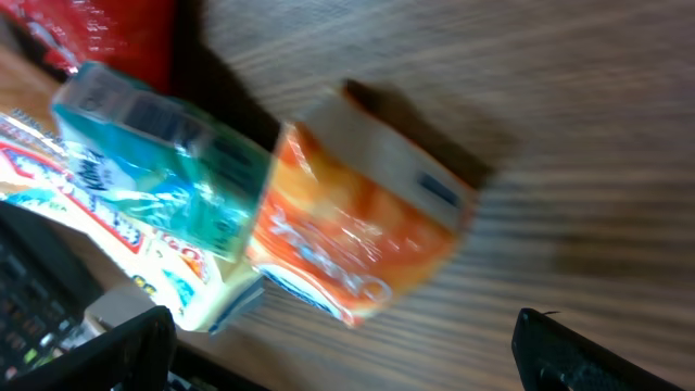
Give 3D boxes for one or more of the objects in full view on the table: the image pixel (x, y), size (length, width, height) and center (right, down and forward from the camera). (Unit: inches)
1. orange snack package: [354, 215], [2.3, 2.0, 1.3], [0.1, 0.3, 4.3] in

